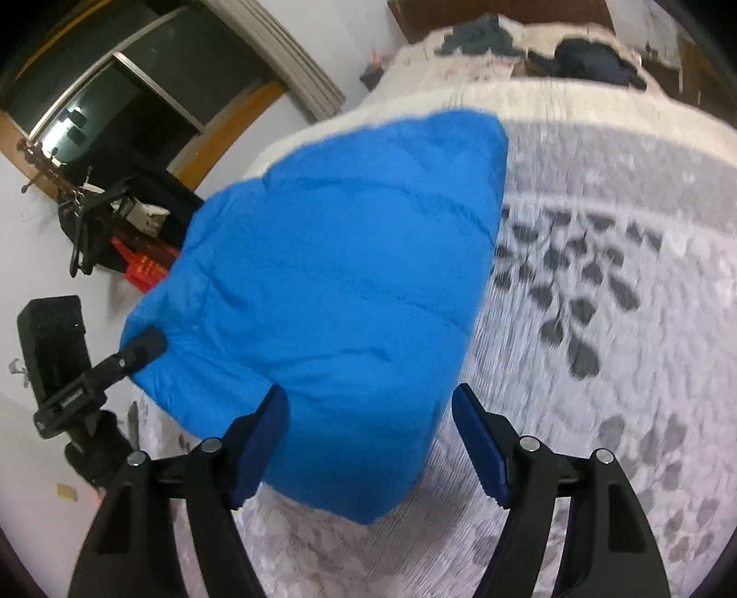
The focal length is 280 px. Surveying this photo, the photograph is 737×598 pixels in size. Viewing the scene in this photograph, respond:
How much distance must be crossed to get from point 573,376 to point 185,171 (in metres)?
1.70

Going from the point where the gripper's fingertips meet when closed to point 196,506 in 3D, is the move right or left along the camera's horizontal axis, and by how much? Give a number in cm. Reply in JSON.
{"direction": "left", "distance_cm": 4.3}

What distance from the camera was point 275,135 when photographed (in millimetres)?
1440

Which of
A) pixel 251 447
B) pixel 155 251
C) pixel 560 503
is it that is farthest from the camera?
pixel 155 251

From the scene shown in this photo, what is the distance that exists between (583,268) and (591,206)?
0.07 meters

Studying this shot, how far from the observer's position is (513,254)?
20.6 cm

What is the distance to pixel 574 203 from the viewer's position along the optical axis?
7.44 inches

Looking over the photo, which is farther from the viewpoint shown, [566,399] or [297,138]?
[297,138]

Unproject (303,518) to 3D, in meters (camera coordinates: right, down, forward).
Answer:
(-0.058, 0.180, 0.198)

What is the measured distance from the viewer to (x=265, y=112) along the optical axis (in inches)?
52.72

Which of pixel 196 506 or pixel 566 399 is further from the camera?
pixel 566 399

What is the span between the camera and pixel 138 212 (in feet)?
2.53

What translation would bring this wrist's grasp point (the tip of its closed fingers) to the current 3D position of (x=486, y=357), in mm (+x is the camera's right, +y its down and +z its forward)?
(82, -7, 58)

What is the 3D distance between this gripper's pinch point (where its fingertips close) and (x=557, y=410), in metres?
0.12

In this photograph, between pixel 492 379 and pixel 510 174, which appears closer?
pixel 492 379

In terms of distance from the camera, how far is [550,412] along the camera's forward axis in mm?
148

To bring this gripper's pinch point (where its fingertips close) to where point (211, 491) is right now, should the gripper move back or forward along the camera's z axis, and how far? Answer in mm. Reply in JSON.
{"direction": "back", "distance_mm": 76}

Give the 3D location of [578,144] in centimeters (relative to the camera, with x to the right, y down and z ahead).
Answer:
(23.0, -18.8, 20.4)

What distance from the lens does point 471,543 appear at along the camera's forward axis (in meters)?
0.13

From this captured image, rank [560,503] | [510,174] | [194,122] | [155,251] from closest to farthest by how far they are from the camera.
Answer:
[560,503] → [510,174] → [155,251] → [194,122]

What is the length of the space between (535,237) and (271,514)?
350 mm

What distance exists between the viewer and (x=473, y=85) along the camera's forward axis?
0.37 meters

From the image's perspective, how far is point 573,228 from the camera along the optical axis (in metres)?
0.18

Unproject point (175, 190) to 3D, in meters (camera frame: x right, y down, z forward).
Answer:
(-0.801, -0.516, 0.886)

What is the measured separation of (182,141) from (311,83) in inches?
35.12

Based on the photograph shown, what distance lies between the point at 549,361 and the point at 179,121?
187.4 cm

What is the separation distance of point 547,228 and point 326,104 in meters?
1.90
